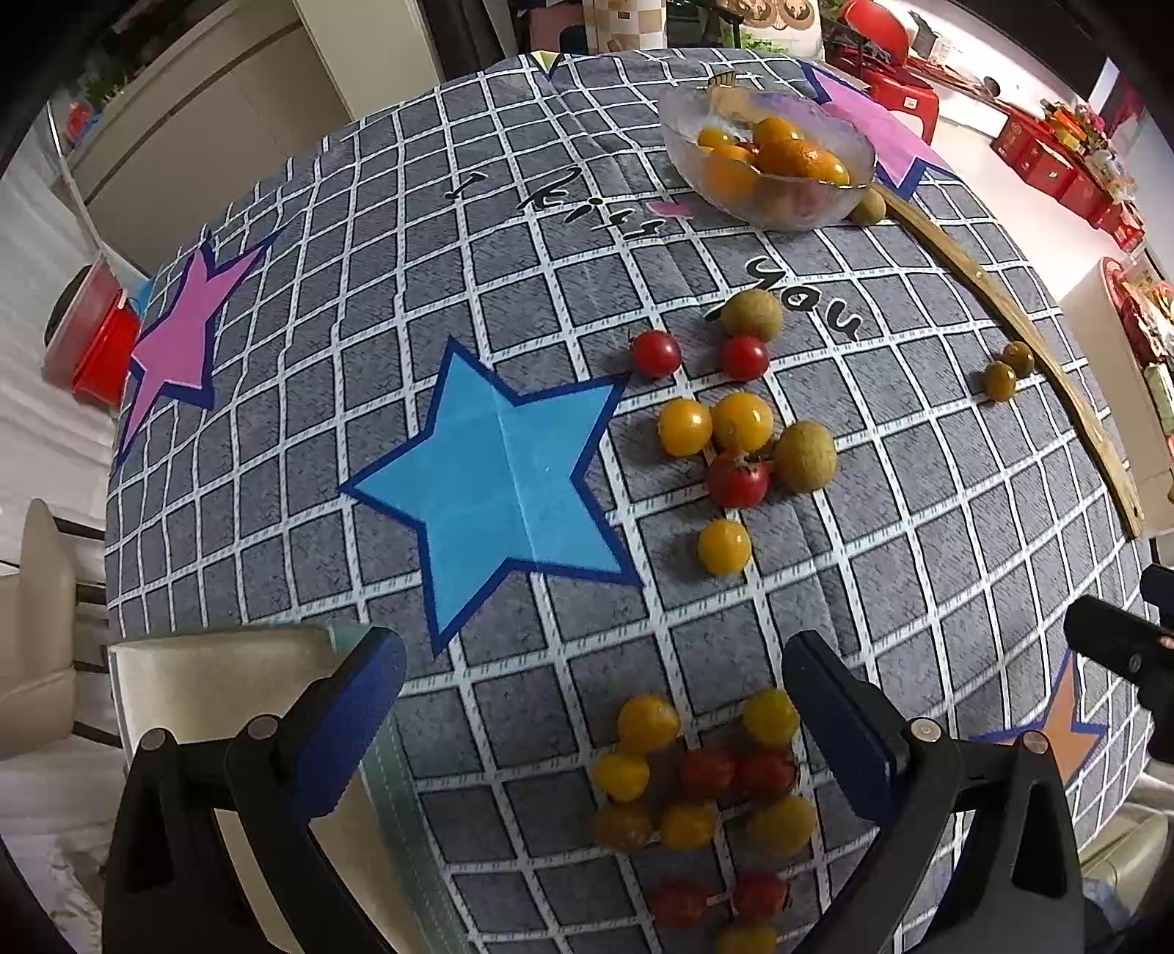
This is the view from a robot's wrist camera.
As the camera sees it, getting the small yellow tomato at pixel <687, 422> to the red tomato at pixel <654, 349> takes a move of 0.010 m left, 0.032 m up and 0.011 m forward.
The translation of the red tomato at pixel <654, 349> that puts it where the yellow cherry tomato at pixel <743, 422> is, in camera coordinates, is 0.031 m right, 0.031 m down and 0.014 m back.
